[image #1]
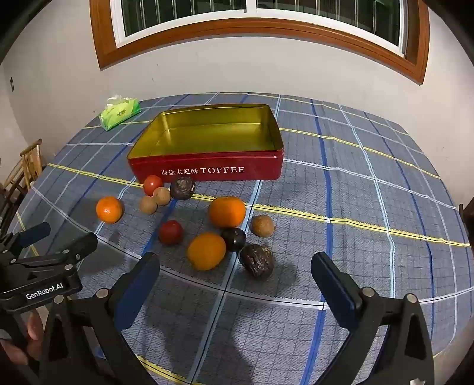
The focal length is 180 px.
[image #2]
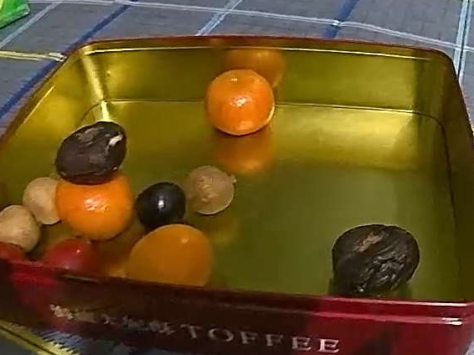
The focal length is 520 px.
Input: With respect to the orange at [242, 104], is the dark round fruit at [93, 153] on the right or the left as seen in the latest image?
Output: left
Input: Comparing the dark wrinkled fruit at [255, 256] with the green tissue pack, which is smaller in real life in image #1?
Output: dark wrinkled fruit
